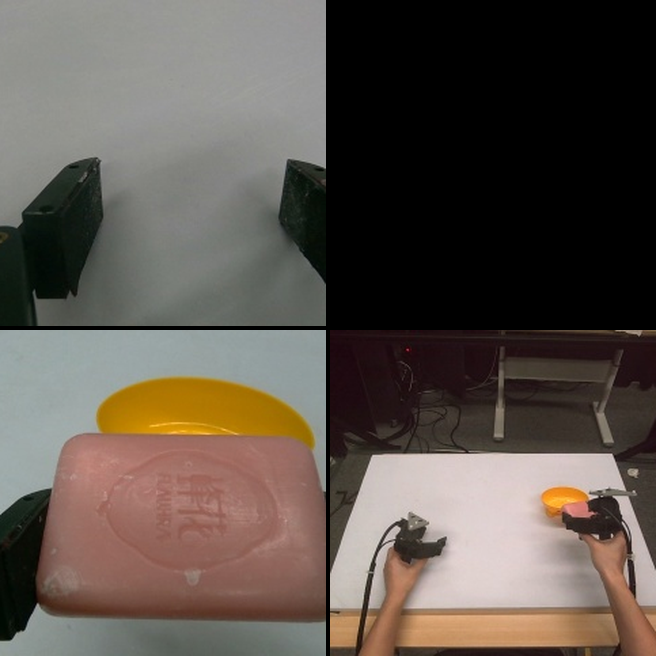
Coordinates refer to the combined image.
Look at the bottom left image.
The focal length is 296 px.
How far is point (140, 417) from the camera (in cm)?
20.5
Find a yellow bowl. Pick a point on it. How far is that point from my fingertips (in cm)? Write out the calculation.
Where the fingertips would meet: pixel (177, 515), depth ≈ 11.2 cm
Yellow bowl: pixel (204, 406), depth ≈ 20.1 cm
Forward = object depth − fingertip depth = 20.1 − 11.2 = 8.9 cm
Right of the fingertips ≈ 2.6 cm
Down from the fingertips ≈ -6.8 cm
Straight-line distance = √(forward² + right² + down²) = √(8.9² + 2.6² + (-6.8)²) = 11.5 cm
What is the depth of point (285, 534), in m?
0.073
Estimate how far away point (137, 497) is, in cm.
7.7
